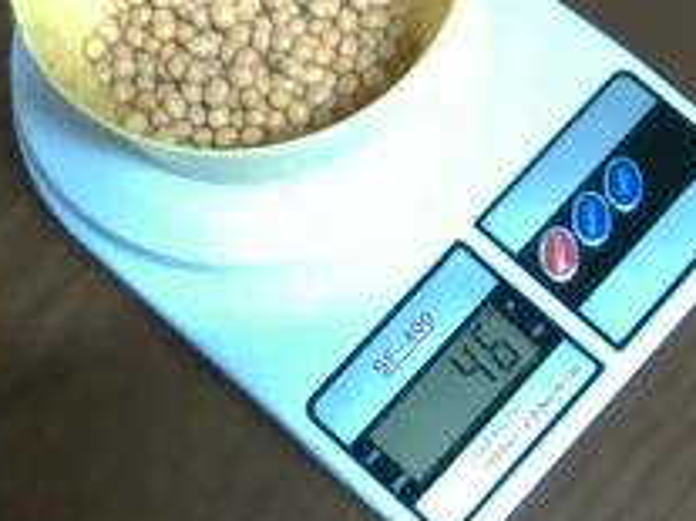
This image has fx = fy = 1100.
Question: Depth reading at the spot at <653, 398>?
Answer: 324 millimetres.

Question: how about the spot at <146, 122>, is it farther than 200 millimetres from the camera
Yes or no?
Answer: Yes.

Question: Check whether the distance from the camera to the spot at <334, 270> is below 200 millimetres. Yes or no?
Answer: No.

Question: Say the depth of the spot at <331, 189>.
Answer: 308 millimetres.

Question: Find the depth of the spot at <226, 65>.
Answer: 310 millimetres.

